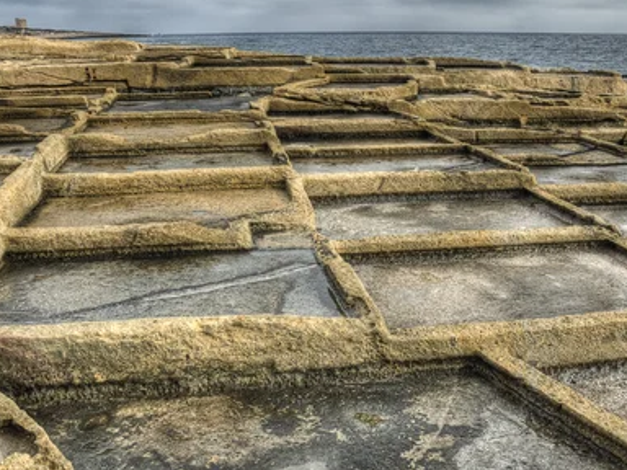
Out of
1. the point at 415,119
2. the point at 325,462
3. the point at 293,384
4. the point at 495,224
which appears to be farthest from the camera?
the point at 415,119

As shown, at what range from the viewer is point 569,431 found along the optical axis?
101 inches

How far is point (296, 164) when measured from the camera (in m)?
6.49

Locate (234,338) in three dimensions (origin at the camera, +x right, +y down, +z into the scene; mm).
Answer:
(-343, 449, 2869)

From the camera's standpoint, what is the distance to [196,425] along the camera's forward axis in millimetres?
2630

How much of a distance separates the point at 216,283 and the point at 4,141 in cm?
437

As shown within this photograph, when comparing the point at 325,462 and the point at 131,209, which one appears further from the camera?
the point at 131,209

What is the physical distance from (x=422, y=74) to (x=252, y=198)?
793 cm

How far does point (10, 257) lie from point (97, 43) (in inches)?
570

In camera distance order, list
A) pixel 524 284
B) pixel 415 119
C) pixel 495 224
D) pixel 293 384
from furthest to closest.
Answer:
pixel 415 119, pixel 495 224, pixel 524 284, pixel 293 384

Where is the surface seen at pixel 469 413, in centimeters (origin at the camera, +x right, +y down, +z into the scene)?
(64, 73, 271)

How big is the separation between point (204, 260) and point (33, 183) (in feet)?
6.33

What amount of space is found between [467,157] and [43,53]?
13.9 m

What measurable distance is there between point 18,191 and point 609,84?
13.4 m

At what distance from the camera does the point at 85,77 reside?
39.0ft

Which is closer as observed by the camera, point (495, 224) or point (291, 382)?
point (291, 382)

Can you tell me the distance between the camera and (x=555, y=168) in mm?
6829

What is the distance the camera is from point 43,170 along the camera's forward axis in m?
5.54

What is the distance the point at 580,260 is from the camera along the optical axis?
4.16m

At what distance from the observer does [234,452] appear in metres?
2.46

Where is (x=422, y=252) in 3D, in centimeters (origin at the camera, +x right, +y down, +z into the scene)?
(68, 11, 419)

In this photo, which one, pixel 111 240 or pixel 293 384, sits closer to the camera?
pixel 293 384

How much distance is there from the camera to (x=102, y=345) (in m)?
2.76
